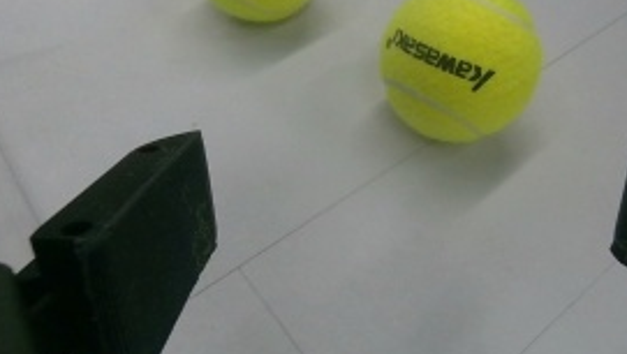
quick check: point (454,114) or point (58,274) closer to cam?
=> point (58,274)
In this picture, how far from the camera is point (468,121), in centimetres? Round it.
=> 19 cm
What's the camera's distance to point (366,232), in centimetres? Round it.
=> 20 cm
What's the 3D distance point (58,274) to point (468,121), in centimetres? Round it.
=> 16 cm
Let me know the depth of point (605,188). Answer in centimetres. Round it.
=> 21 cm
